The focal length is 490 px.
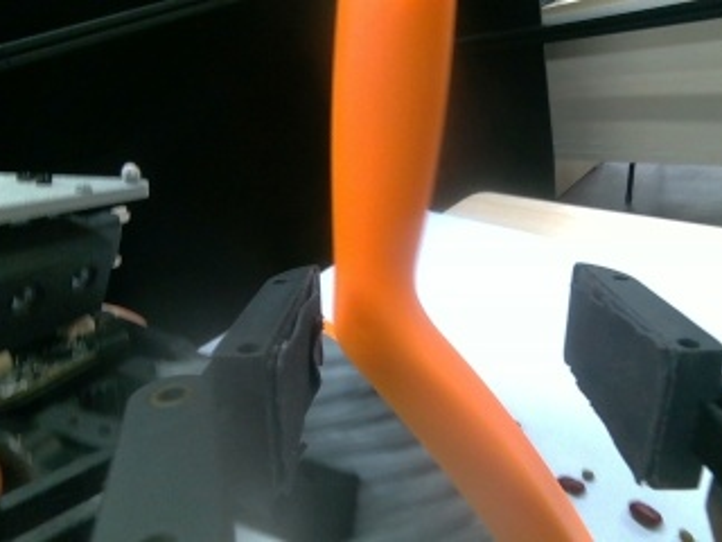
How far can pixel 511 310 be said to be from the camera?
38.7 cm

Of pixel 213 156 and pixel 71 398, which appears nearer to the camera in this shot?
pixel 71 398

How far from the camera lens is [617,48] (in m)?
1.258

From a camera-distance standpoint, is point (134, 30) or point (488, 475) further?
point (134, 30)

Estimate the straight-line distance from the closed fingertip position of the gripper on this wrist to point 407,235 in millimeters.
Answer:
34

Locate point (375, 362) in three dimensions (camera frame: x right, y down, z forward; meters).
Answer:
(0.003, 0.016, 0.085)

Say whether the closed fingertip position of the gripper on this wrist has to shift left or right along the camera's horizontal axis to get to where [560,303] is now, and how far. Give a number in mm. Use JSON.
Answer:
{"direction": "right", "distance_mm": 139}

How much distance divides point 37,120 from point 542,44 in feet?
3.479

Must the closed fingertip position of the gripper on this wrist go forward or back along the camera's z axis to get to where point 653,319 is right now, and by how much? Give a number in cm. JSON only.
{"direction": "back", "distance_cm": 3.6}

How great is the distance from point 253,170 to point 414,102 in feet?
2.867

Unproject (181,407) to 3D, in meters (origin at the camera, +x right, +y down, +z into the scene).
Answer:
(-0.022, 0.017, 0.062)

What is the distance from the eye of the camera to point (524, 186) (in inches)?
50.29

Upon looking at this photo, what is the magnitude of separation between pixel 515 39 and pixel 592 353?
120.8cm

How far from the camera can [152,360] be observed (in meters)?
0.179

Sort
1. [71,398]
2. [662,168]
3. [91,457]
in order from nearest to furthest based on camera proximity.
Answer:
[91,457]
[71,398]
[662,168]

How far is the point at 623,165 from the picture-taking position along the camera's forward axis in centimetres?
196.6

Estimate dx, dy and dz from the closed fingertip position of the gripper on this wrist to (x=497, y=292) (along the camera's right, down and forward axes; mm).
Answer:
(99, 12, 302)

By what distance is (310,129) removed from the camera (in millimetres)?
949

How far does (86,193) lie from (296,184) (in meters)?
0.792

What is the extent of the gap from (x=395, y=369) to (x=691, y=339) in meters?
0.046

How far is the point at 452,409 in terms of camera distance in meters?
0.082

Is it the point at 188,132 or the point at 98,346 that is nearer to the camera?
the point at 98,346

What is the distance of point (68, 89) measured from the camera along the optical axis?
802 millimetres

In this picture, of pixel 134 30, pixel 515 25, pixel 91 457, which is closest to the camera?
pixel 91 457

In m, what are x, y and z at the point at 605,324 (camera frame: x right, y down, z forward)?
(0.044, 0.010, 0.085)

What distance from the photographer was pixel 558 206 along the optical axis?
0.540m
